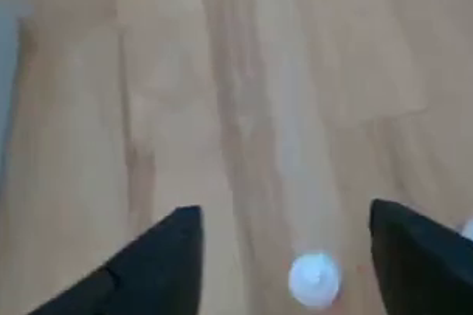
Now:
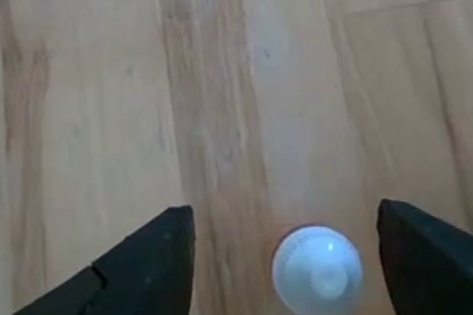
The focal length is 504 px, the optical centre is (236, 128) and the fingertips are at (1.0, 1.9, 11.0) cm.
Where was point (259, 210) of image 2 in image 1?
[288, 255]
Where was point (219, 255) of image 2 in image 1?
[261, 284]
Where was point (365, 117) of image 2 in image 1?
[351, 194]
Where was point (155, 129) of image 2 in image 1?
[220, 205]
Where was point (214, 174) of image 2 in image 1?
[257, 232]
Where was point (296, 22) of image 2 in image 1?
[306, 135]
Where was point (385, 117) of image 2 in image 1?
[364, 194]
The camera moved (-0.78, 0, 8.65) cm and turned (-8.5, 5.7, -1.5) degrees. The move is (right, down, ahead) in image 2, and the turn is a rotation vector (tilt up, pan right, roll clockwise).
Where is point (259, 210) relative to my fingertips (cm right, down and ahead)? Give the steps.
In image 1: (288, 255)
Lens distortion: small
Without the rotation = (288, 255) rotated by (8.5, -5.7, 1.5) degrees = (235, 178)
Shift in y = 178 − 210 = -32 px
Pixels from centre = 178 − 128 = 50 px
Depth = (focal length × move down − pixels from centre × move ahead) ÷ shift = (504 × 0 − 50 × 8.65) ÷ (-32) = (0 − 432.5) ÷ (-32) = -432.5 ÷ (-32) = 13.5 cm
Right of the camera = (x − centre x) × depth ÷ focal length = (259 − 236) × 13.5 ÷ 504 = 0.6 cm
Down from the camera = (y − centre y) × depth ÷ focal length = (210 − 128) × 13.5 ÷ 504 = 2.2 cm
Offset = (right, down, depth) − fingertips = (0.6, 2.2, 13.5) − (1.0, 1.9, 11.0) = (-0.4, 0.3, 2.5) cm
Between the fingers? no
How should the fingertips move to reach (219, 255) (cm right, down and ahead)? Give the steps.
In image 1: (261, 284)
Lens distortion: small
Without the rotation = (261, 284) rotated by (8.5, -5.7, 1.5) degrees = (208, 205)
Shift in y = 205 − 255 = -50 px
Pixels from centre = 205 − 128 = 77 px
Depth = (focal length × move down − pixels from centre × move ahead) ÷ shift = (504 × 0 − 77 × 8.65) ÷ (-50) = (0 − 666.05) ÷ (-50) = -666.05 ÷ (-50) = 13.3 cm
Right of the camera = (x − centre x) × depth ÷ focal length = (219 − 236) × 13.3 ÷ 504 = -0.4 cm
Down from the camera = (y − centre y) × depth ÷ focal length = (255 − 128) × 13.3 ÷ 504 = 3.4 cm
Offset = (right, down, depth) − fingertips = (-0.4, 3.4, 13.3) − (1.0, 1.9, 11.0) = (-1.4, 1.5, 2.3) cm
Between the fingers? no
